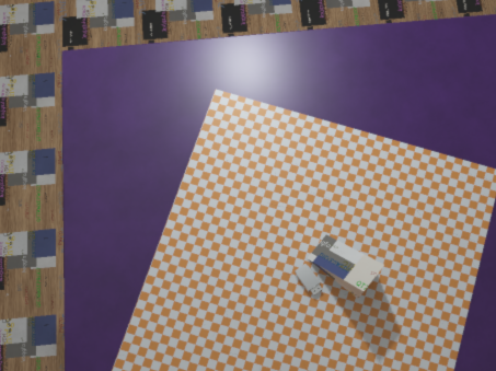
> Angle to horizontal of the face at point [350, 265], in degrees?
38 degrees
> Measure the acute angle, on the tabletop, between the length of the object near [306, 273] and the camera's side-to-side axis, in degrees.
56 degrees
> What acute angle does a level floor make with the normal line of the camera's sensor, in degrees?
71 degrees
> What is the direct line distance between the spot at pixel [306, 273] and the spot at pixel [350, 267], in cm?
7 cm
